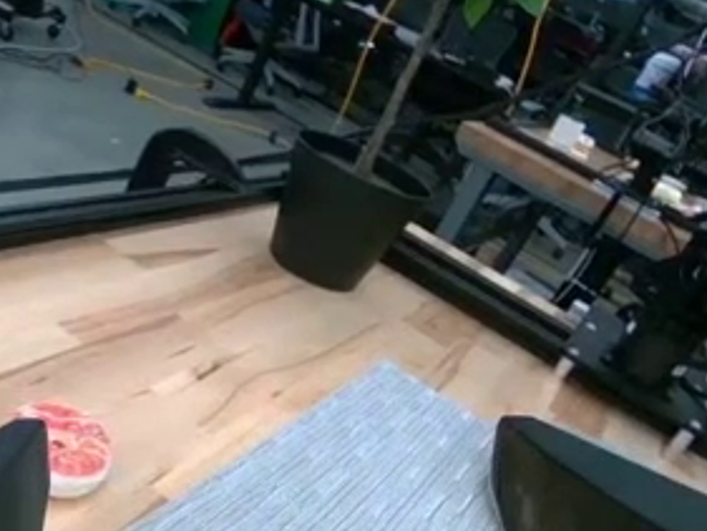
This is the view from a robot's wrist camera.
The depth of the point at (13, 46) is 4.16m.
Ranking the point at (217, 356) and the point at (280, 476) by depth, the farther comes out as the point at (217, 356).
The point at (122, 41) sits 4.65m from the camera.
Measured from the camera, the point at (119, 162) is 3.51m away.
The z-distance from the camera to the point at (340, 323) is 0.65m.
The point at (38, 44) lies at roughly 4.29m from the camera.
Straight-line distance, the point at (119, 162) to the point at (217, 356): 3.19m.
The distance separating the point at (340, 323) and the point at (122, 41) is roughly 4.42m.
